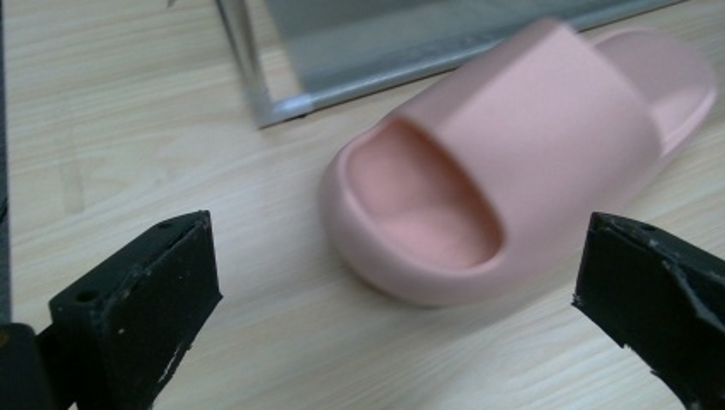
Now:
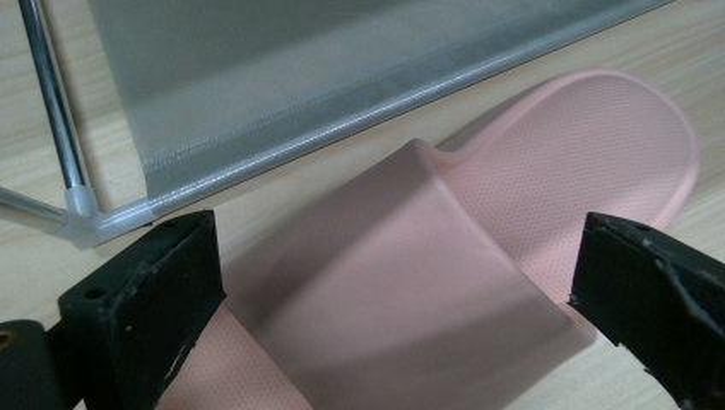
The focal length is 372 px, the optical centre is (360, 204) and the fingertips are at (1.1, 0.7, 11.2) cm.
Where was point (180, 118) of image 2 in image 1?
[326, 50]
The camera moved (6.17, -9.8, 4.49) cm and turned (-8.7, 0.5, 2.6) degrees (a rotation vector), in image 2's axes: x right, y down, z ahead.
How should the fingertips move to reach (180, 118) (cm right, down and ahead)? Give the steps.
Match in image 1: (326, 50)
Lens distortion: small
With the camera's turn undone = (326, 50) rotated by (8.7, -0.5, -2.6) degrees = (311, -19)
Parallax in y = -19 - 118 = -137 px
Pixels from centre = -19 - 204 = -223 px
Depth = (focal length × move down - pixels from centre × move ahead) / parallax = (372 × (-9.8) - (-223) × 4.49) / (-137) = (-3645.6 - (-1001.27)) / (-137) = -2644.33 / (-137) = 19.3 cm
Right of the camera = (x - centre x) × depth / focal length = (180 - 360) × 19.3 / 372 = -9.3 cm
Down from the camera = (y - centre y) × depth / focal length = (118 - 204) × 19.3 / 372 = -4.5 cm
From the fingertips = (right, down, depth) - fingertips = (-9.3, -4.5, 19.3) - (1.1, 0.7, 11.2) = (-10.4, -5.2, 8.1) cm
Between the fingers? no
